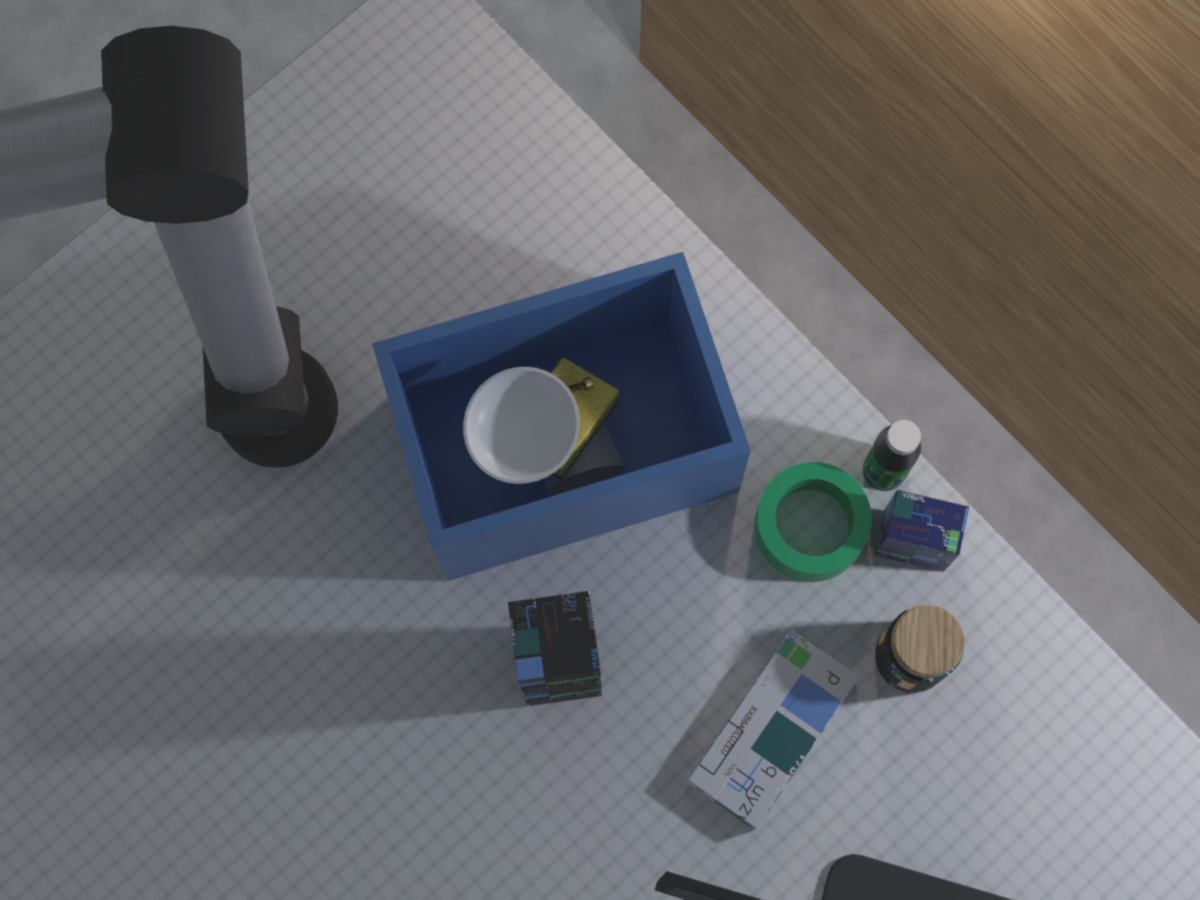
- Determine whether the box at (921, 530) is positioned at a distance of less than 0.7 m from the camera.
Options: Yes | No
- No
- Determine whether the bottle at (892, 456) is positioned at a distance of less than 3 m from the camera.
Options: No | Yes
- Yes
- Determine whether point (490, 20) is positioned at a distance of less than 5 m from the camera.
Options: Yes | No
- Yes
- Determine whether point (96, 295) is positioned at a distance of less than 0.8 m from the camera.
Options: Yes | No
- No
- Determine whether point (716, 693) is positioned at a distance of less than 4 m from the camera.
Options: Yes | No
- Yes
